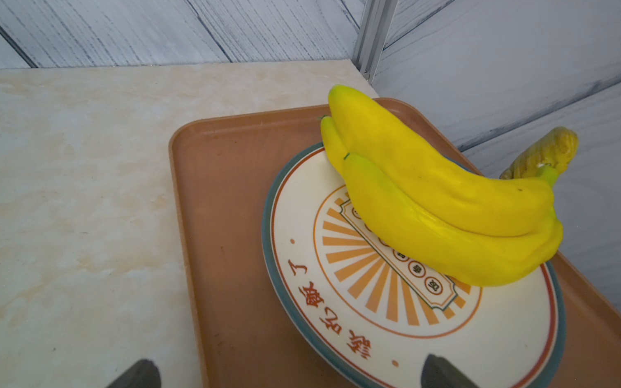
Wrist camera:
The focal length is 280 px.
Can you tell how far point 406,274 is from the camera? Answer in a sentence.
Relative to the camera, point 406,274 sits at a depth of 187 mm.
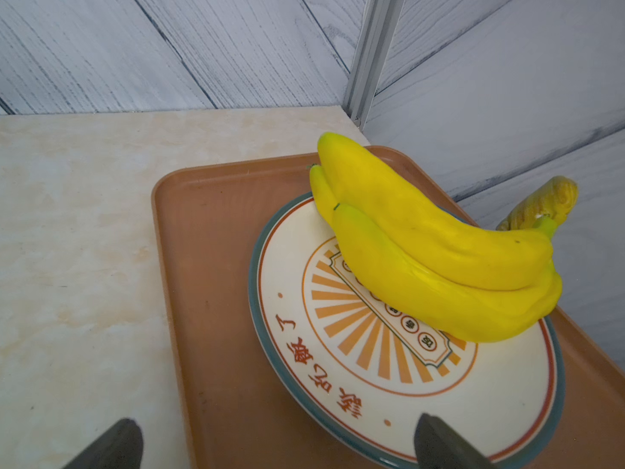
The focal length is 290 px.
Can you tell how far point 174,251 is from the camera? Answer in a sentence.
Relative to the camera, point 174,251 sits at a depth of 201 mm.
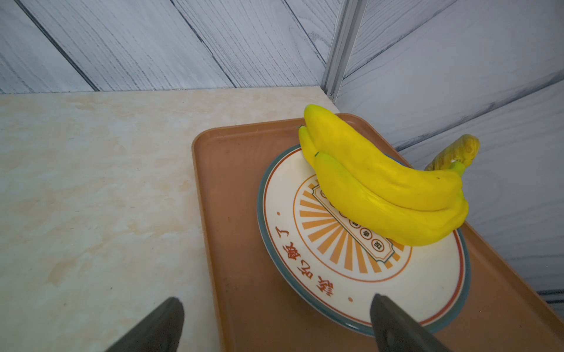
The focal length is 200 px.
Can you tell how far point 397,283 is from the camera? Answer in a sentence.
Relative to the camera, point 397,283 sits at a depth of 163 mm.
